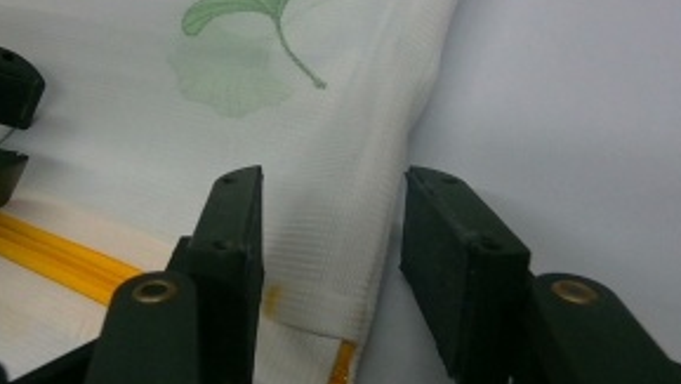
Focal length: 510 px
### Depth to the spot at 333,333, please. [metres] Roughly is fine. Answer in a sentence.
The spot at 333,333 lies at roughly 0.11m from the camera.

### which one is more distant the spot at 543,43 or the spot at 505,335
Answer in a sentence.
Of the pair the spot at 543,43 and the spot at 505,335, the one farther out is the spot at 543,43.

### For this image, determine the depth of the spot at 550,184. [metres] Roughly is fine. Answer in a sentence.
Measured from the camera, the spot at 550,184 is 0.12m away.

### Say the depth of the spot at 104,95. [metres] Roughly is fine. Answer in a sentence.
The range from the camera to the spot at 104,95 is 0.15m.

